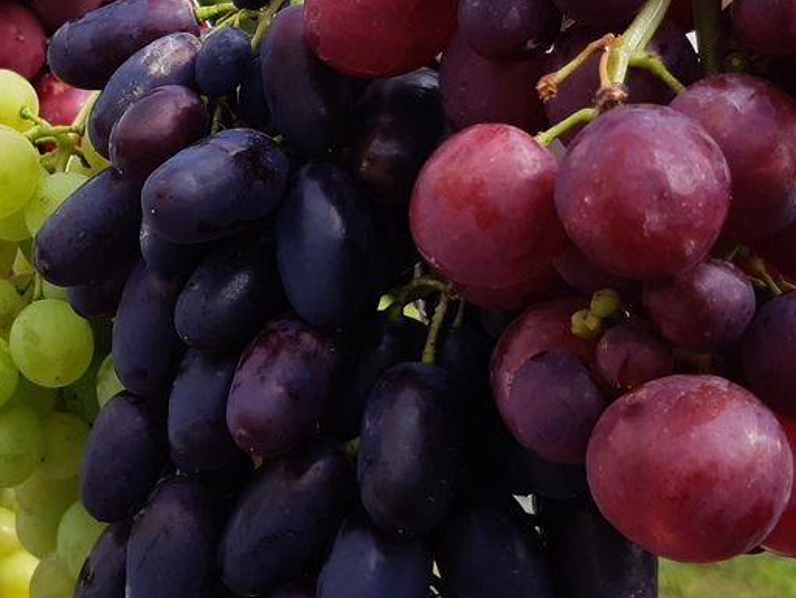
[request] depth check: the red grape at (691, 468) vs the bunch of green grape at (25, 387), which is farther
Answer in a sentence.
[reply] The bunch of green grape is more distant.
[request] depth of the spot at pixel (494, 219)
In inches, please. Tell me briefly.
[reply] Around 10.5 inches.
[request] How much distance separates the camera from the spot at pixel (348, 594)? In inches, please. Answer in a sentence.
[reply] It's roughly 11.5 inches from the lens.
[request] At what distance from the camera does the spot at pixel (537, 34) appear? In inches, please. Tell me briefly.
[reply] Somewhere near 11.1 inches.
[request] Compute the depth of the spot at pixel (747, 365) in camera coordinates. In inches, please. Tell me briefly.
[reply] Approximately 10.5 inches.
